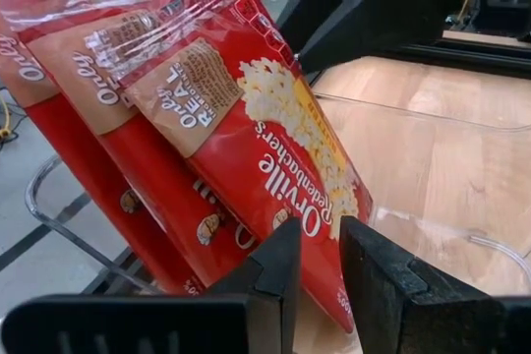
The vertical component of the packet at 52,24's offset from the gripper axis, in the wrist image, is 7 cm up.
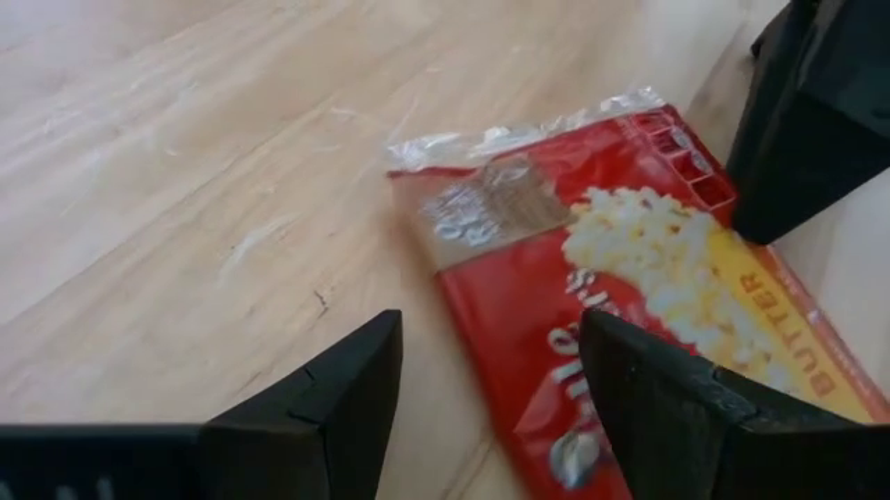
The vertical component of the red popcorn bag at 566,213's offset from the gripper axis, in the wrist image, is 2 cm up.
